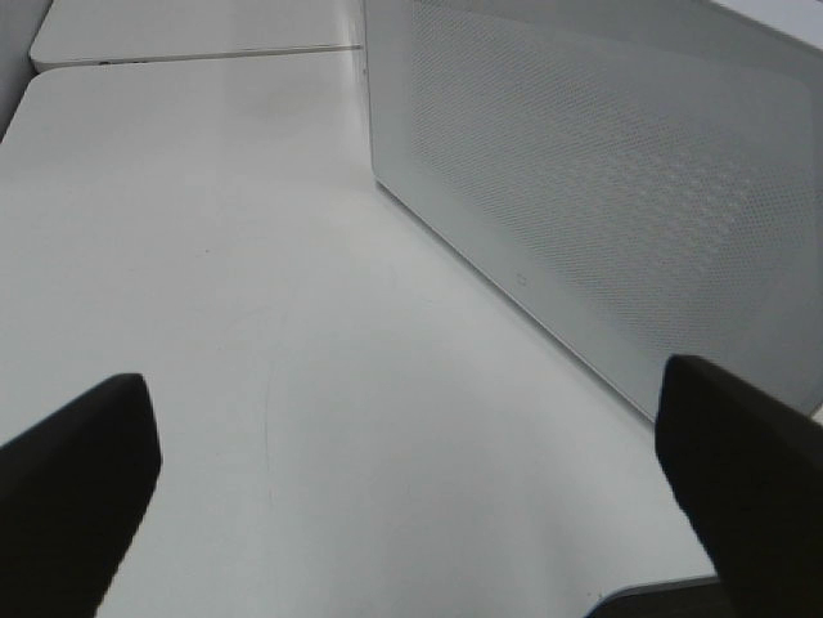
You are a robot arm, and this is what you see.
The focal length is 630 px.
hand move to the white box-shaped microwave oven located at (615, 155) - Right: 10.4 cm, up: 1.9 cm, forward: 21.0 cm
